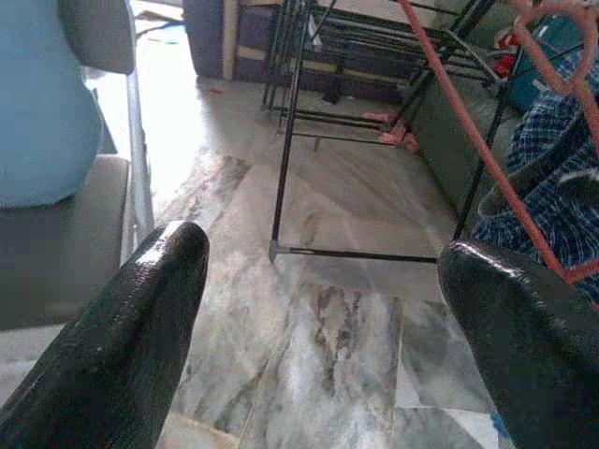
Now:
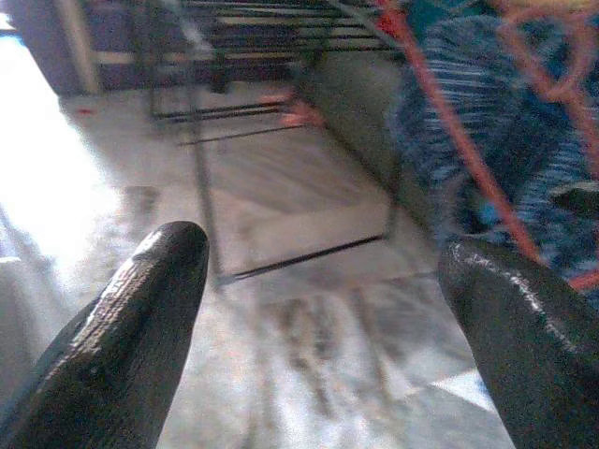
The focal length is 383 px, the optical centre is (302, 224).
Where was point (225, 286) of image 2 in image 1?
[279, 254]
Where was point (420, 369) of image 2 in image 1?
[434, 391]
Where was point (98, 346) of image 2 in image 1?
on the gripper
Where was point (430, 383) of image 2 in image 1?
[439, 407]
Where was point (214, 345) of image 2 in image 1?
[253, 298]
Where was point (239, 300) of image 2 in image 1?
[286, 270]
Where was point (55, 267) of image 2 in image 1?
[153, 199]
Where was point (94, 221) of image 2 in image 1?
[193, 173]
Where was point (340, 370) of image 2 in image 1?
[355, 361]
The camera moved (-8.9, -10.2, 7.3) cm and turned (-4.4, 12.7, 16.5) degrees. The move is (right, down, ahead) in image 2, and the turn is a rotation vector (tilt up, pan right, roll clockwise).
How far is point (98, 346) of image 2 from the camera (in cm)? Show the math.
In image 1: it moves with the camera, so can't triangulate
Depth ≈ 5.6 cm
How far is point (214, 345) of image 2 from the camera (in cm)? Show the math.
In image 1: (253, 298)
Lens distortion: small
Corrected for the turn = (253, 298) rotated by (4.4, -12.7, -16.5) degrees = (185, 295)
Shift in y = 295 - 345 = -50 px
Pixels from centre = 295 - 224 = 71 px
Depth = (focal length × move down - pixels from centre × move ahead) / shift = (383 × (-10.2) - 71 × 7.3) / (-50) = (-3906.6 - 518.3) / (-50) = -4424.9 / (-50) = 88.5 cm
